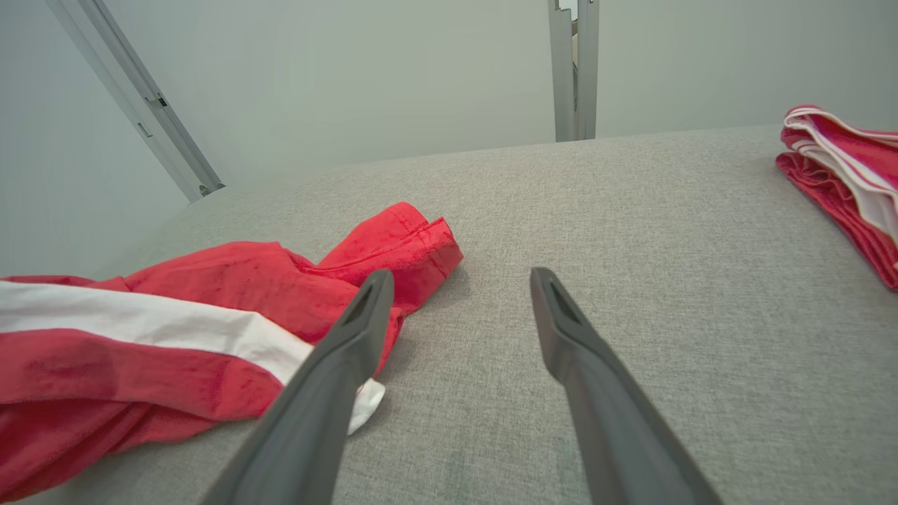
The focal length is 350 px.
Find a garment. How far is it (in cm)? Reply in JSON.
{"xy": [138, 365], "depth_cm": 17.5}
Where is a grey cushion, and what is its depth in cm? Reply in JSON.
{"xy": [740, 307], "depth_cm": 17.8}
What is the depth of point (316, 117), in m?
0.807
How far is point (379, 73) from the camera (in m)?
0.706
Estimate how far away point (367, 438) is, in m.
0.177
